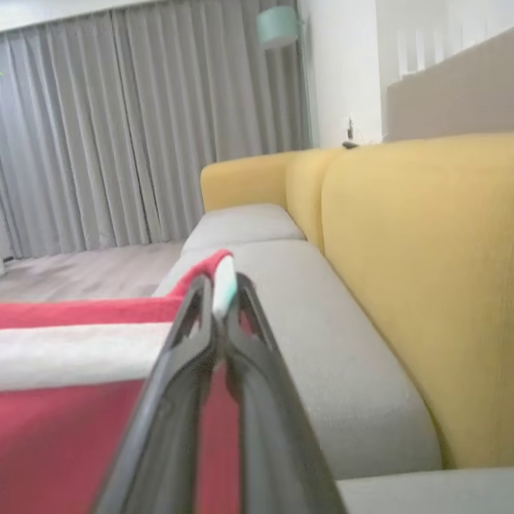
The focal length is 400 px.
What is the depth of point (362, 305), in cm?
97.1
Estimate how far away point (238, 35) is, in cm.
333.0
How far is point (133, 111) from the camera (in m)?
3.516
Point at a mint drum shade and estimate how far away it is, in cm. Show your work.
Position in the image: (275, 22)
Opposite edges: (258, 31), (298, 22)
Size in pixels = √((298 - 258)² + (31 - 22)²) = 41 px
True size ≈ 28.4 cm
Distance from the camera = focal length × true size / size in pixels = 400 × 28.4 / 41 = 277.1 cm
